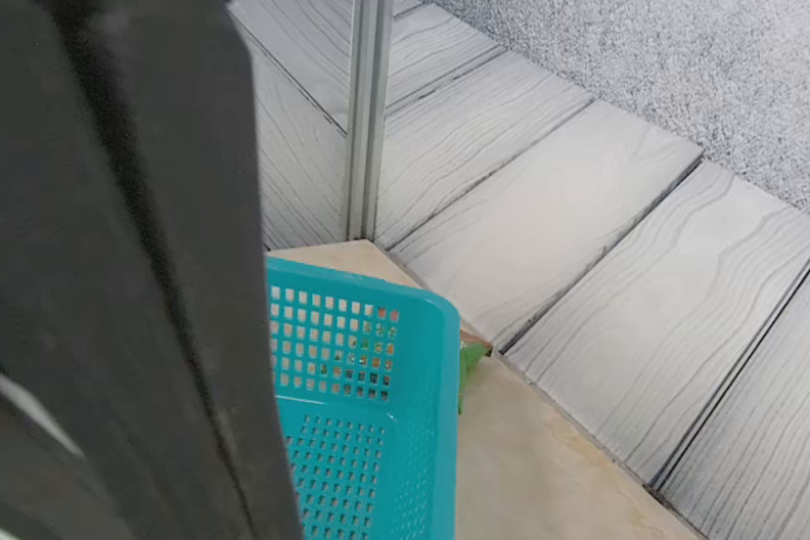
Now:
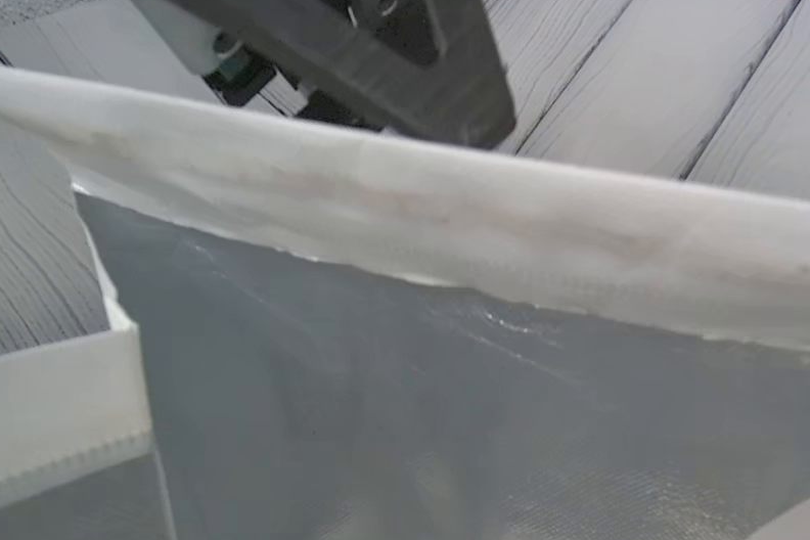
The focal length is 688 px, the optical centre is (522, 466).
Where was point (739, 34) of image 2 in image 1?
[600, 220]
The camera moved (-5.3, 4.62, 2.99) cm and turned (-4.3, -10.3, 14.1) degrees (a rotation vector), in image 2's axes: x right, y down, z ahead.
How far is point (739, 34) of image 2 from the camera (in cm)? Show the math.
Same point in image 1: (600, 220)
Lens distortion: small, but non-square pixels can throw off triangulation
Estimated depth ~ 52.5 cm
